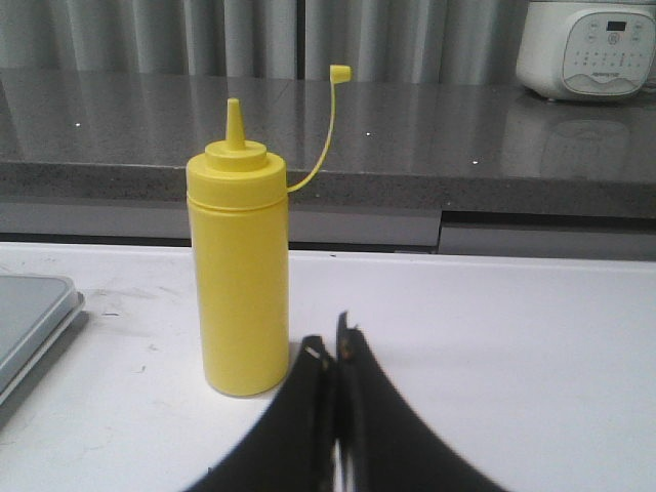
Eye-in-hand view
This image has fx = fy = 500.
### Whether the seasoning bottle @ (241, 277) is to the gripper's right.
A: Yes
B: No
B

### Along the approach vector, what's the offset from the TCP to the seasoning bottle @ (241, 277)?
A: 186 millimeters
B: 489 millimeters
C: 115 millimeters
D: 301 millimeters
A

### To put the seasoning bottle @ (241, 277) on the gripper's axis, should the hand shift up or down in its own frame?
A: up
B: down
B

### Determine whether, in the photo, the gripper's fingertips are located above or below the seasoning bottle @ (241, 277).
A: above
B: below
B

